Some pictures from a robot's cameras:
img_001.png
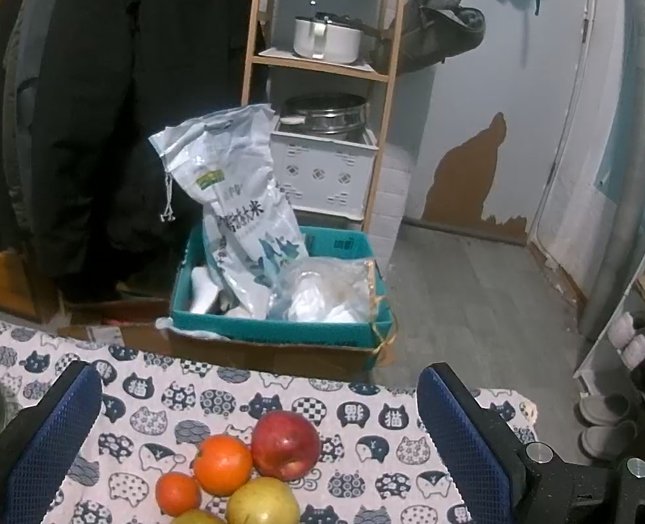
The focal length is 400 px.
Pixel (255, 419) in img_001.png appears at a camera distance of 0.434 m.
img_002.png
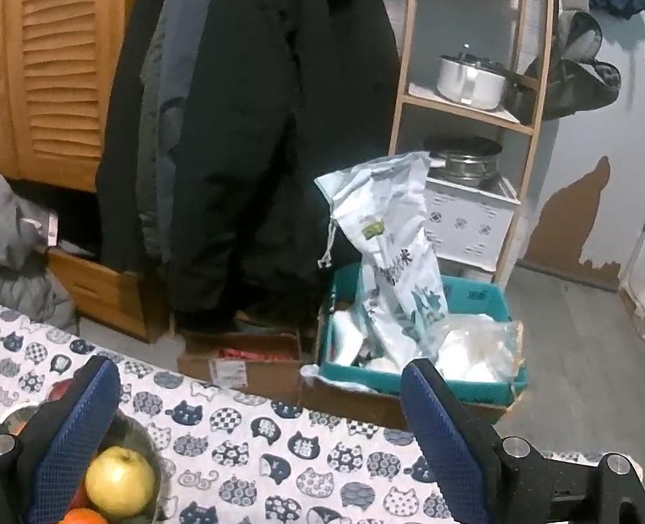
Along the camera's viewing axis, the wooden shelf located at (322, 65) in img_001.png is 0.737 m out.
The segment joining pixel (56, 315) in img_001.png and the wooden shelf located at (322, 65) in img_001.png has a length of 0.940 m.
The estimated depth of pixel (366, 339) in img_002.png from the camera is 0.688 m.
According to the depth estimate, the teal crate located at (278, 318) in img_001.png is 0.643 m from the camera.
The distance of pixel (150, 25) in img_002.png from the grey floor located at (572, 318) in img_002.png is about 1.684 m.
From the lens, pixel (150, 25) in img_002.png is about 0.562 m away.
